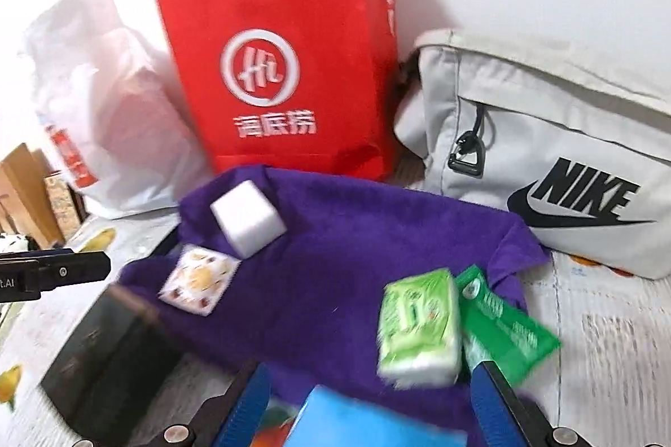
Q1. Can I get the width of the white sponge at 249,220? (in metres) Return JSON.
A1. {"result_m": 0.053}

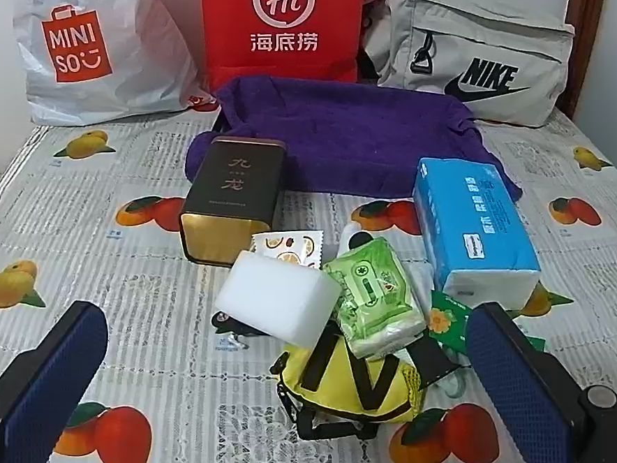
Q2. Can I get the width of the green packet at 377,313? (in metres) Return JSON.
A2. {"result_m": 0.055}

